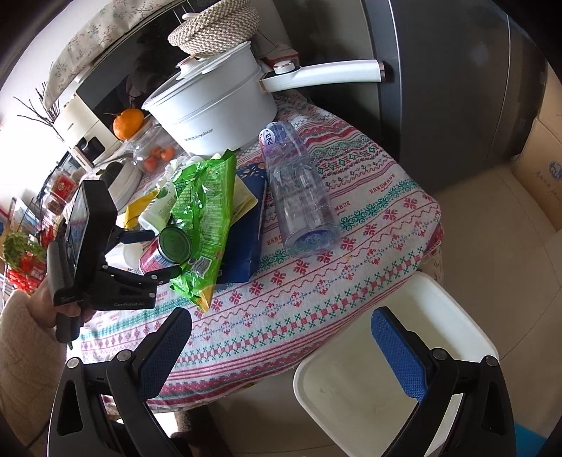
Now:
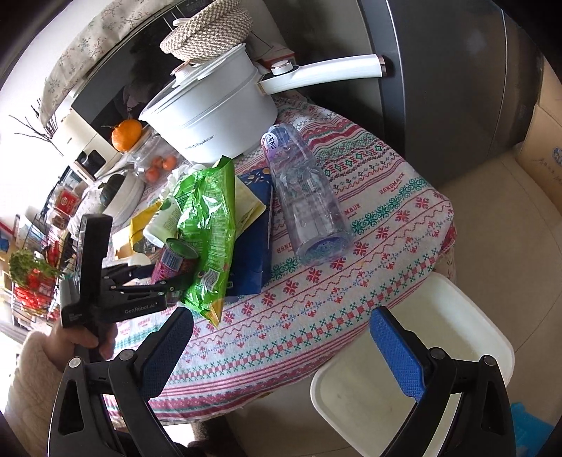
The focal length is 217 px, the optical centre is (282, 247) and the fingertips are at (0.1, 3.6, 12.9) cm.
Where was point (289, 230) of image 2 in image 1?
[280, 223]
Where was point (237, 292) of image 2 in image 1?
[227, 280]
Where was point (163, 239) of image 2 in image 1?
[158, 226]
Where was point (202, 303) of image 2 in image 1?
[192, 289]
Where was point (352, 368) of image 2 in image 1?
[335, 361]
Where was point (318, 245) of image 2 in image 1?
[307, 237]
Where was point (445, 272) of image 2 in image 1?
[432, 274]
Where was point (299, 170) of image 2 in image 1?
[293, 166]
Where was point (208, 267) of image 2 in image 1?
[199, 254]
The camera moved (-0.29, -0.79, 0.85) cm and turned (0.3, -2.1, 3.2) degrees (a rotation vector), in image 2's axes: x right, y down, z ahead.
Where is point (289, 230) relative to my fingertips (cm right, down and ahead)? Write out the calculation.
Same point in image 1: (280, 223)
Lens distortion: small
With the camera's turn undone = (280, 223) rotated by (-0.3, 2.1, -3.2) degrees = (287, 224)
Shift in y = 224 − 230 = -6 px, too small to triangulate
Depth ≈ 20.5 cm
Right of the camera = (x − centre x) × depth ÷ focal length = (289 − 282) × 20.5 ÷ 217 = 0.7 cm
Down from the camera = (y − centre y) × depth ÷ focal length = (230 − 247) × 20.5 ÷ 217 = -1.6 cm
Offset = (right, down, depth) − fingertips = (0.7, -1.6, 20.5) − (0.1, 3.6, 12.9) = (0.6, -5.2, 7.6) cm
Between the fingers? no
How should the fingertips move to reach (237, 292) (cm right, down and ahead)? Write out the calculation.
Same point in image 1: (227, 280)
Lens distortion: small
With the camera's turn undone = (227, 280) rotated by (-0.3, 2.1, -3.2) degrees = (237, 284)
Shift in y = 284 − 292 = -8 px, too small to triangulate
Depth ≈ 21.9 cm
Right of the camera ≈ -4.6 cm
Down from the camera ≈ 4.7 cm
Offset = (right, down, depth) − fingertips = (-4.6, 4.7, 21.9) − (0.1, 3.6, 12.9) = (-4.7, 1.1, 9.0) cm
Between the fingers? no
